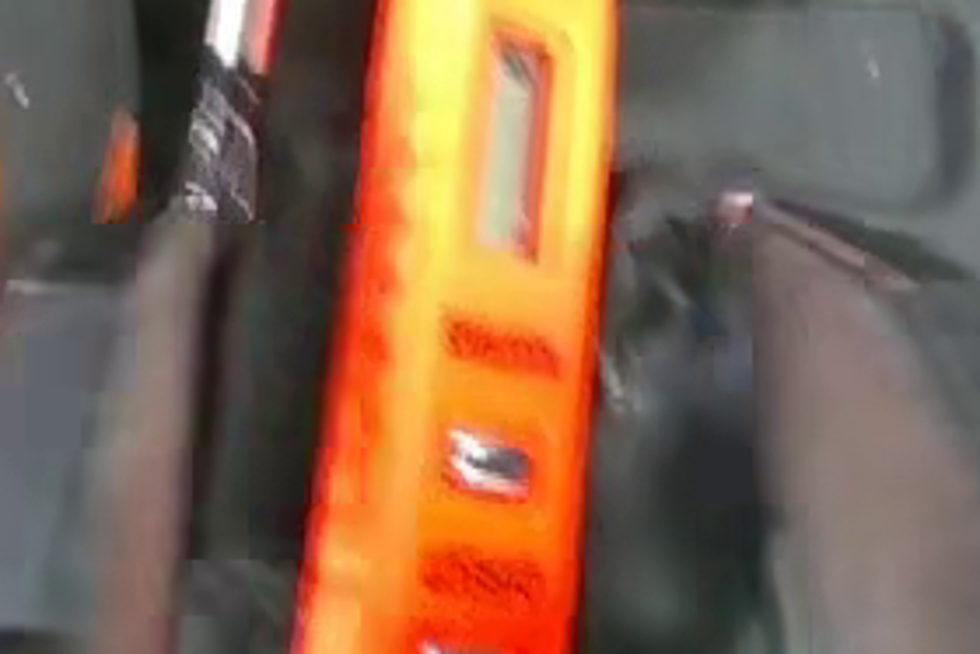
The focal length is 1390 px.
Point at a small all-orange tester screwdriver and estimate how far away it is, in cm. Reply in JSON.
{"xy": [474, 208], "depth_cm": 10.1}
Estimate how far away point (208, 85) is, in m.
0.112
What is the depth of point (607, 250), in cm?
11.0
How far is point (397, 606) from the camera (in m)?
0.092
